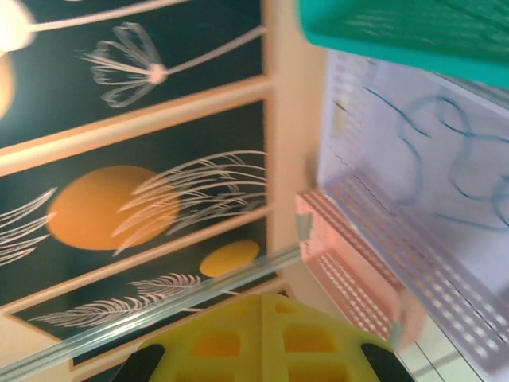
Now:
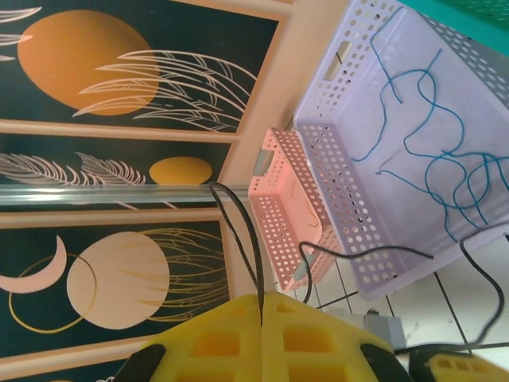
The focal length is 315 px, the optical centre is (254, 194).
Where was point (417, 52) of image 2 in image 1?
[422, 81]
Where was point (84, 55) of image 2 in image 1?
[103, 205]
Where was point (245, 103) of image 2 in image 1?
[263, 177]
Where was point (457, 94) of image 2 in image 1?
[492, 113]
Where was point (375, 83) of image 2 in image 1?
[389, 122]
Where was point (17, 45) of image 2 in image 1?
[46, 225]
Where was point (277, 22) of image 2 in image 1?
[261, 101]
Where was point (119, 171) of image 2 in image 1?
[173, 281]
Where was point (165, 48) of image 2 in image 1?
[170, 168]
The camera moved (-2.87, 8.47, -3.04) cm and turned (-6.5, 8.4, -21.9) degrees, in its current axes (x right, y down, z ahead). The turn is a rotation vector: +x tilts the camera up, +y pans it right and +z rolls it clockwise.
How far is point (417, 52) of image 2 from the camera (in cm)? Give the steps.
Match in image 1: (422, 81)
Lens distortion: small
With the camera's turn undone = (422, 81) rotated by (6.5, -8.4, 21.9) degrees = (407, 111)
Shift in y = 111 - 52 = 59 px
Pixels from centre = 111 - 194 = -83 px
Depth = (focal length * move down - pixels from centre * move ahead) / shift = (315 * 8.47 - (-83) * (-3.04)) / 59 = (2668.05 - 252.32) / 59 = 2415.73 / 59 = 40.9 cm
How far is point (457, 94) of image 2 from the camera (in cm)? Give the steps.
Match in image 1: (492, 113)
Lens distortion: small
With the camera's turn undone = (492, 113) rotated by (6.5, -8.4, 21.9) degrees = (448, 165)
Shift in y = 165 - 94 = 71 px
Pixels from centre = 165 - 194 = -29 px
Depth = (focal length * move down - pixels from centre * move ahead) / shift = (315 * 8.47 - (-29) * (-3.04)) / 71 = (2668.05 - 88.16) / 71 = 2579.89 / 71 = 36.3 cm
